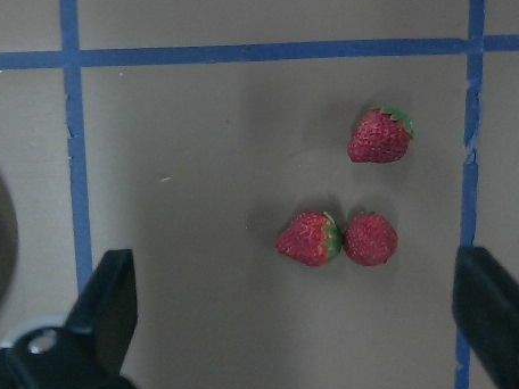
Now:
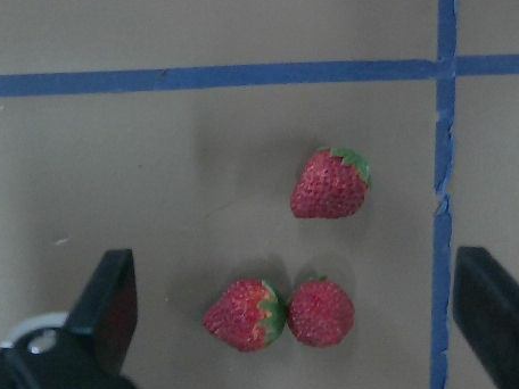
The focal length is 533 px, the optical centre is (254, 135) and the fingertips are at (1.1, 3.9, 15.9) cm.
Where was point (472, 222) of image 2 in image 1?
[495, 171]
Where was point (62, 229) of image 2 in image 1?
[165, 170]
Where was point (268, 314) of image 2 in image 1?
[329, 236]
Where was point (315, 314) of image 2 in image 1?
[367, 238]
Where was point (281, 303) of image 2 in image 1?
[338, 230]
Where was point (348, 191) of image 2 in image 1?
[396, 140]
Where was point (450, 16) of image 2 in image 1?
[479, 3]
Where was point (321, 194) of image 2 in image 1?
[374, 142]
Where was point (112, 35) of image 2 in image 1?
[206, 18]
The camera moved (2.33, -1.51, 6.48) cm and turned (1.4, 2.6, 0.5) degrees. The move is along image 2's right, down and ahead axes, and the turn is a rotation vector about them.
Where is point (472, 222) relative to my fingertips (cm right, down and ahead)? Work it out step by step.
Same point in image 1: (495, 171)
Lens distortion: small
With the camera's turn undone = (495, 171) rotated by (-1.4, -2.6, -0.5) degrees = (467, 181)
Disparity in y = 181 − 222 = -41 px
Pixels from centre = 181 − 135 = 46 px
Depth = (focal length × move down − pixels from centre × move ahead) / disparity = (533 × (-1.51) − 46 × 6.48) / (-41) = (-804.83 − 298.08) / (-41) = -1102.91 / (-41) = 26.9 cm
Right of the camera = (x − centre x) × depth / focal length = (472 − 254) × 26.9 / 533 = 11.0 cm
Down from the camera = (y − centre y) × depth / focal length = (222 − 135) × 26.9 / 533 = 4.4 cm
From the fingertips = (right, down, depth) − fingertips = (11.0, 4.4, 26.9) − (1.1, 3.9, 15.9) = (9.9, 0.5, 11.0) cm
Between the fingers? no
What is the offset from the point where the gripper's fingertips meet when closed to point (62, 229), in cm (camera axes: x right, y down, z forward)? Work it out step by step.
Same point in image 1: (165, 170)
Lens distortion: small
With the camera's turn undone = (165, 170) rotated by (-1.4, -2.6, -0.5) degrees = (140, 184)
Disparity in x = 140 − 62 = 78 px
Pixels from centre = 140 − 254 = -114 px
Depth = (focal length × move right − pixels from centre × move ahead) / disparity = (533 × 2.33 − (-114) × 6.48) / 78 = (1241.89 − (-738.72)) / 78 = 1980.61 / 78 = 25.4 cm
Right of the camera = (x − centre x) × depth / focal length = (62 − 254) × 25.4 / 533 = -9.1 cm
Down from the camera = (y − centre y) × depth / focal length = (229 − 135) × 25.4 / 533 = 4.5 cm
From the fingertips = (right, down, depth) − fingertips = (-9.1, 4.5, 25.4) − (1.1, 3.9, 15.9) = (-10.2, 0.6, 9.5) cm
Between the fingers? no
